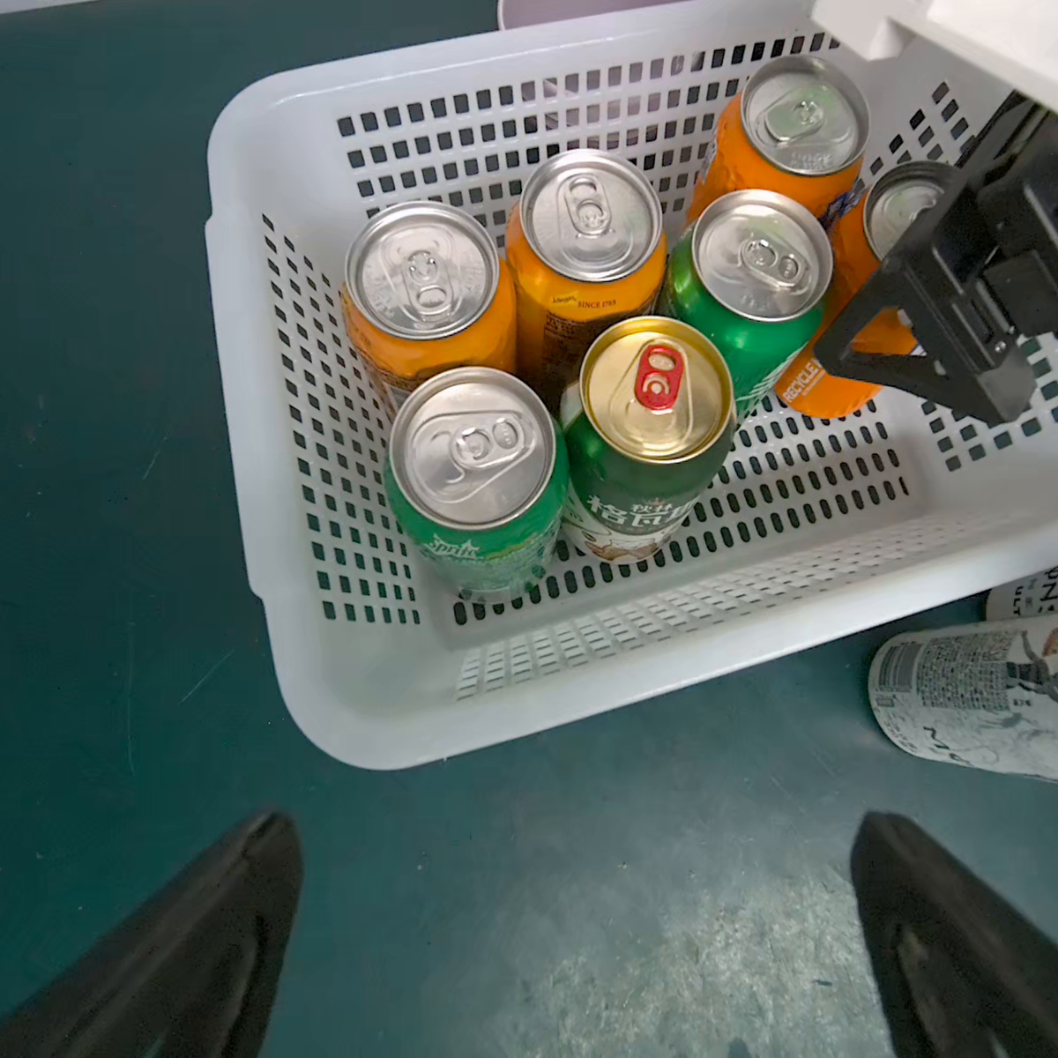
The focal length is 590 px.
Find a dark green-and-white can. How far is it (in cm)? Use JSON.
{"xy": [477, 460], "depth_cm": 19.4}
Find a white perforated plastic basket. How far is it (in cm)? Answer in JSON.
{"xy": [865, 516], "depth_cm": 31.9}
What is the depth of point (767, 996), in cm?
26.4
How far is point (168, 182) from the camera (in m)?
0.35
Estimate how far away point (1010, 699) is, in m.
0.21
